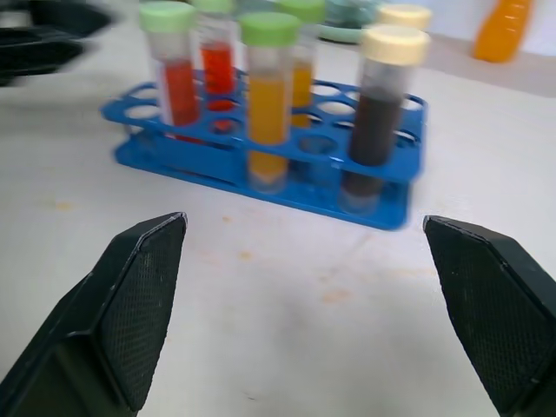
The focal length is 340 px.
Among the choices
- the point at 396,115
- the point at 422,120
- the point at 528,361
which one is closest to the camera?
the point at 528,361

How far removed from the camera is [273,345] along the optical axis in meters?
0.171

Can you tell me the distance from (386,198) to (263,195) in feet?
0.292

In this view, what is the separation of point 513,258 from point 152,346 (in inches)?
3.08

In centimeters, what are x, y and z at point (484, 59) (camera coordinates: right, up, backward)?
(31.7, 22.9, -52.3)

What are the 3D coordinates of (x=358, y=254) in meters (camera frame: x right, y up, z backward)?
(0.052, -0.029, -0.219)

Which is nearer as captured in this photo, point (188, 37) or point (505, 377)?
point (505, 377)

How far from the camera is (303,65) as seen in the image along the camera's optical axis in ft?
0.828

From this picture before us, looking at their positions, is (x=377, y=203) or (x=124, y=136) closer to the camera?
(x=377, y=203)

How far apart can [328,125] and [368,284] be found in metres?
0.120

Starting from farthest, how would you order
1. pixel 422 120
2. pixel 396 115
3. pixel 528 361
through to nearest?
pixel 422 120, pixel 396 115, pixel 528 361

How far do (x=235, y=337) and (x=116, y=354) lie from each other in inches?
4.73

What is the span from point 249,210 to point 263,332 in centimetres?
9.7

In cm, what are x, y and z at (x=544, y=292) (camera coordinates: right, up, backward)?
(4.8, -1.5, -6.1)

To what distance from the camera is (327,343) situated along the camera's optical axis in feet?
0.559

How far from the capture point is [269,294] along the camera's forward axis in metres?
0.194

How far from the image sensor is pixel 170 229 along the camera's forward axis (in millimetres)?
88

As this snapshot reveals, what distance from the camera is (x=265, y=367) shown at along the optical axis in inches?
6.39

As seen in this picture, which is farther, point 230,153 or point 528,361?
point 230,153

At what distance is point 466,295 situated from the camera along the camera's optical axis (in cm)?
8.0

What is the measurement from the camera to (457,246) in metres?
0.084

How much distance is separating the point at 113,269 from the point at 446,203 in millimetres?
249

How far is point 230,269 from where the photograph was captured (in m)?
0.207
